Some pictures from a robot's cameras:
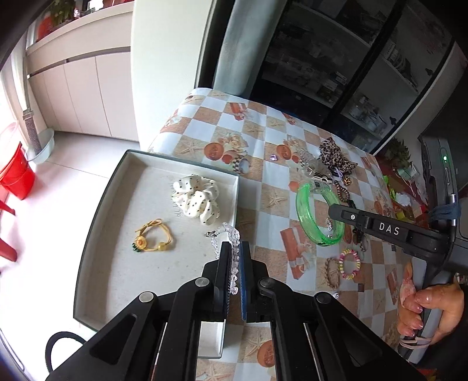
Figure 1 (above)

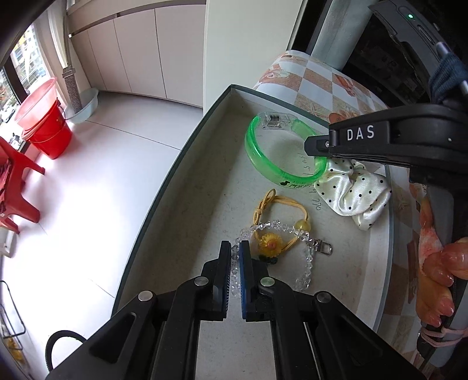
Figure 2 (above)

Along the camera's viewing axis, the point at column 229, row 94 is 0.164 metres out.
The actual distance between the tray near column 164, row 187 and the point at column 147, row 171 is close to 0.762 metres.
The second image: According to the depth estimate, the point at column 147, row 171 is 0.770 metres from the camera.
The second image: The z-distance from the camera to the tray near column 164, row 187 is 0.114 metres.
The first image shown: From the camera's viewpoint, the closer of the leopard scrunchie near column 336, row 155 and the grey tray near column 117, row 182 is the grey tray.
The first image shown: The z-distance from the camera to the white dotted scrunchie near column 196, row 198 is 0.260 metres.
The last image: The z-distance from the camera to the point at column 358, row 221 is 0.146 metres.
